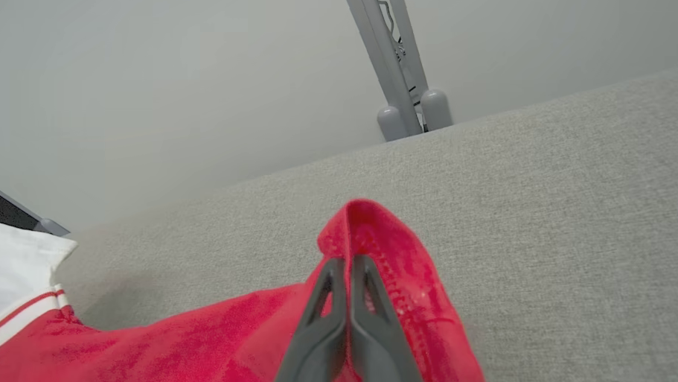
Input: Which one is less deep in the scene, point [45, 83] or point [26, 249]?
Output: point [26, 249]
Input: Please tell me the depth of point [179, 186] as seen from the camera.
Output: 0.823 m
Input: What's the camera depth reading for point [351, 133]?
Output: 0.664 m
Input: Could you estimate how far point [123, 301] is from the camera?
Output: 0.319 m
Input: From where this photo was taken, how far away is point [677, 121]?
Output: 0.224 m
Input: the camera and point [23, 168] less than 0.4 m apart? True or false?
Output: false
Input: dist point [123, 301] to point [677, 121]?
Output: 0.437 m
